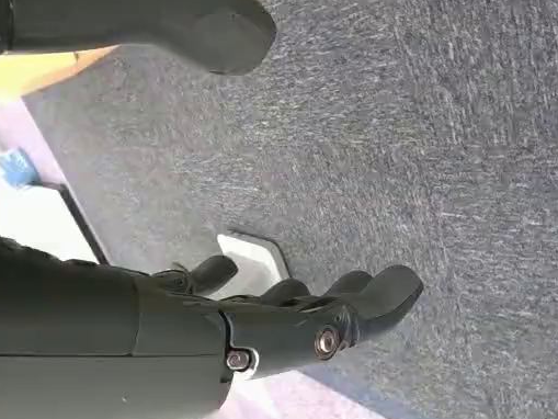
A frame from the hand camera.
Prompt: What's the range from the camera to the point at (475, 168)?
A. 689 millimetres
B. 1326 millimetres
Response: A

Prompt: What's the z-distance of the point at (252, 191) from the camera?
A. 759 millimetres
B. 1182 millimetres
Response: B

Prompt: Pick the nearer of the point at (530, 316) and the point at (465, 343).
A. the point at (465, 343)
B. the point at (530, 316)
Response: B

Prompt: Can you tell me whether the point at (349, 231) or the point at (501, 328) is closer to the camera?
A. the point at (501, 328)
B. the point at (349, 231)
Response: A

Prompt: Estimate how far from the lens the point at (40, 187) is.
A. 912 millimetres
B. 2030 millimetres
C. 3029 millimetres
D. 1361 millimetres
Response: C

